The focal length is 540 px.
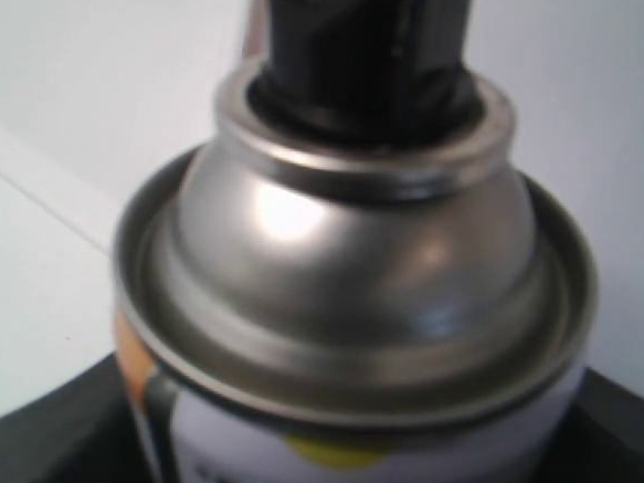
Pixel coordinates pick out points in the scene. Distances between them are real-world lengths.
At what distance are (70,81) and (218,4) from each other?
0.316 ft

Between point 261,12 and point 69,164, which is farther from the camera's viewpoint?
point 69,164

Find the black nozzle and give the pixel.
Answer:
[362, 43]

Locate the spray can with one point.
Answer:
(351,277)

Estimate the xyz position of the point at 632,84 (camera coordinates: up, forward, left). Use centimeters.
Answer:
(3.6, 12.5, -7.2)

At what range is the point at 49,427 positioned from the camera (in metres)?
0.072

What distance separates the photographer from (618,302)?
13.8 cm

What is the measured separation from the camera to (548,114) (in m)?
0.136

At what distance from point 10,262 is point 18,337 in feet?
0.151

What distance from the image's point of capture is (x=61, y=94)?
0.249 m

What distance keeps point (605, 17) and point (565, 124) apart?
0.083ft

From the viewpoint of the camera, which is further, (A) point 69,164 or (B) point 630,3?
(A) point 69,164

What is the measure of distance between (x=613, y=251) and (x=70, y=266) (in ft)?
0.796

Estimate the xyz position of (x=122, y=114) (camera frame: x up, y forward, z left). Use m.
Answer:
(0.053, 0.228, 0.084)

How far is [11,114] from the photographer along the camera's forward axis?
0.904ft

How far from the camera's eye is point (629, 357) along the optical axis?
5.49 inches

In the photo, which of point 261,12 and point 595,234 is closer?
point 595,234

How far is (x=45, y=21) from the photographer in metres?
0.243

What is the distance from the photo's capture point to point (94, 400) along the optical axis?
78mm
